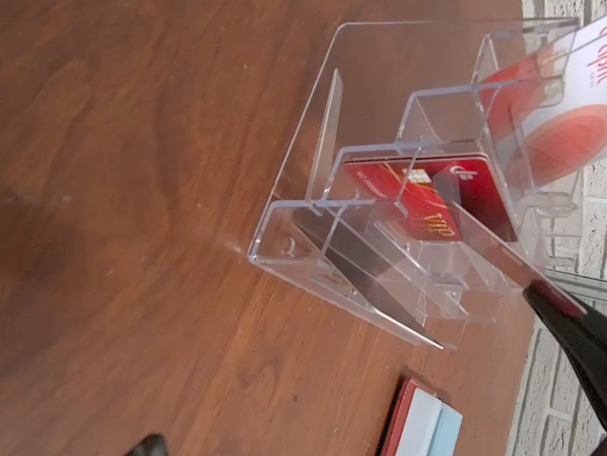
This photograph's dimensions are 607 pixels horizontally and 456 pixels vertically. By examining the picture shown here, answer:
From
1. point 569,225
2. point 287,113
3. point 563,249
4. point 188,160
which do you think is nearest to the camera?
point 188,160

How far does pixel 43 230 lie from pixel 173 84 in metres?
0.05

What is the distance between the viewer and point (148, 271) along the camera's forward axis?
14.5 cm

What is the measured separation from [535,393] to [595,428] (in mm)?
115

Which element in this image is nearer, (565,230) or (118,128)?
(118,128)

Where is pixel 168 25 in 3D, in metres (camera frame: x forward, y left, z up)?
(0.134, 0.037, 0.055)

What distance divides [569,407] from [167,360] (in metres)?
0.88

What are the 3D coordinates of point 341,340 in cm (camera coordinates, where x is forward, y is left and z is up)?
(24.0, -2.2, -5.6)

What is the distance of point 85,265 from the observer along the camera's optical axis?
131 millimetres

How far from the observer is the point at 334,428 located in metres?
0.25

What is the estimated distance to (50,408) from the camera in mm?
131

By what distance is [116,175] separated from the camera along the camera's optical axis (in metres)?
0.13

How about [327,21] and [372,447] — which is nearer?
[327,21]

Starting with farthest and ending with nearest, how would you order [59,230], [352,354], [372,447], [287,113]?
[372,447] → [352,354] → [287,113] → [59,230]

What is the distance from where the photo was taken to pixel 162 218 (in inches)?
5.70

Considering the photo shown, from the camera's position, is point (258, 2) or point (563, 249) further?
point (563, 249)

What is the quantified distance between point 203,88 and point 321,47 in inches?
2.46

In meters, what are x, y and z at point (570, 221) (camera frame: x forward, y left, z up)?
(0.702, -0.465, 0.008)

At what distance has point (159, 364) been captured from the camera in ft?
0.51

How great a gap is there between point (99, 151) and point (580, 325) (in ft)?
0.55

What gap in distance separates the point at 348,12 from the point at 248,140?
80mm

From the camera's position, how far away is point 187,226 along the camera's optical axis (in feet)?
0.50

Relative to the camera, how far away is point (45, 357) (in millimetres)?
128
